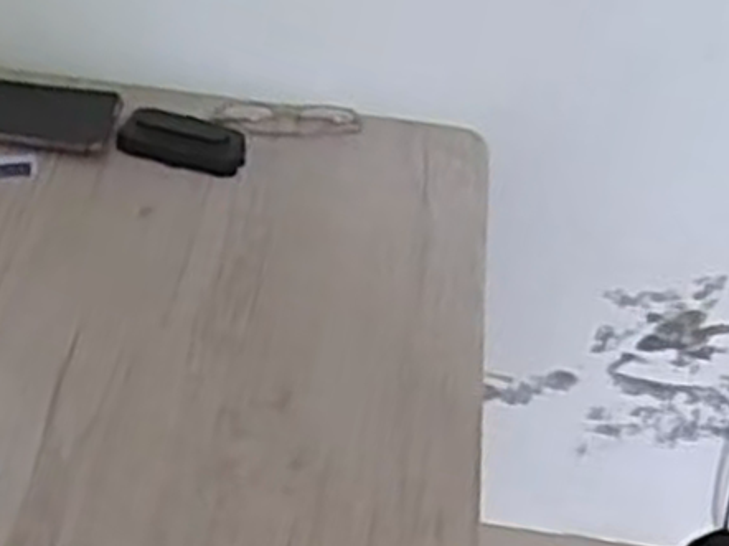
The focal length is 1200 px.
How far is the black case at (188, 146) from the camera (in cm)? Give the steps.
Edge pixels: (117, 128), (246, 155)
Physical span: about 11.2 cm
Span in pixels = sqrt((246 - 117)^2 + (155 - 128)^2) = 132 px
Depth = focal length * physical span / span in pixels = 1200 * 11.2 / 132 = 101.8 cm
